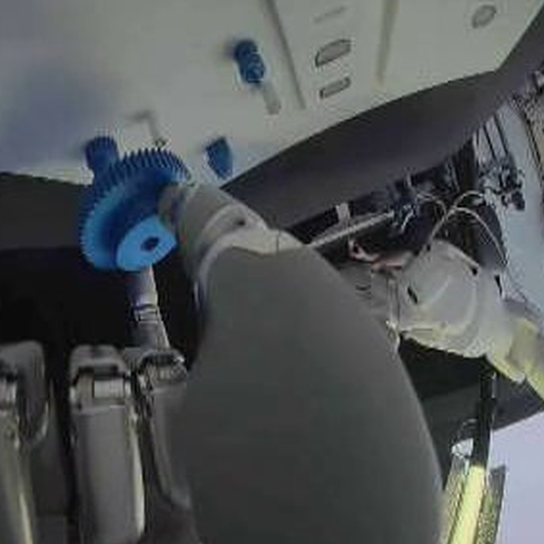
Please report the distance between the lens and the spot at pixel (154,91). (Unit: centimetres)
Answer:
12.6 centimetres
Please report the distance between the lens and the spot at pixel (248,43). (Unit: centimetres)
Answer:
12.5 centimetres
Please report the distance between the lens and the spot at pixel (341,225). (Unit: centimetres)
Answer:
166.5 centimetres
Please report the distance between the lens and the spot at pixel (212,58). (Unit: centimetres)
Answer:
12.6 centimetres
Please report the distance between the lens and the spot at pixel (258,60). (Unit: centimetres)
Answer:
12.8 centimetres
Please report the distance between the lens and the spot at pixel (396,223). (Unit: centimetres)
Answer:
142.8 centimetres
